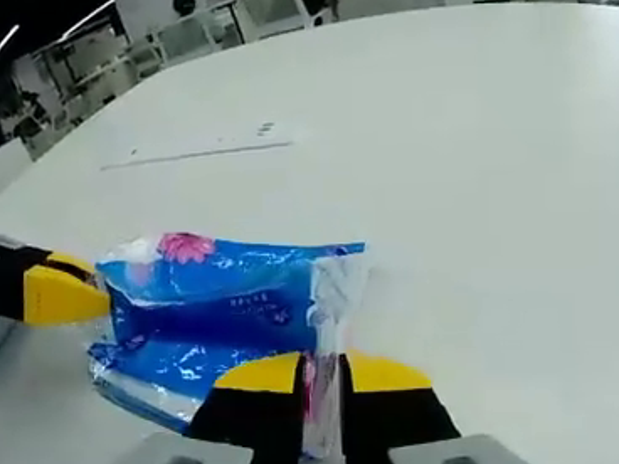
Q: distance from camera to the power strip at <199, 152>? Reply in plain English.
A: Approximately 34.5 centimeters.
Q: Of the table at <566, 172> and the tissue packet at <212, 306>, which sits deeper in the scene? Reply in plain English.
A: The table is further away.
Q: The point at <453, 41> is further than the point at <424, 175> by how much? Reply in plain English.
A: My estimate is 20.3 centimeters.
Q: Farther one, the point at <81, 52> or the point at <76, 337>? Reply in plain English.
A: The point at <81, 52> is deeper.
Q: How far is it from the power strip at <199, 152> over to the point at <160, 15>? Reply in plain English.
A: roughly 579.5 centimeters
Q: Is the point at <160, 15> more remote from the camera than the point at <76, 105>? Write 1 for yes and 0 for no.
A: 1
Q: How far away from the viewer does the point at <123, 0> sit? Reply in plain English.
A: 419.7 centimeters.
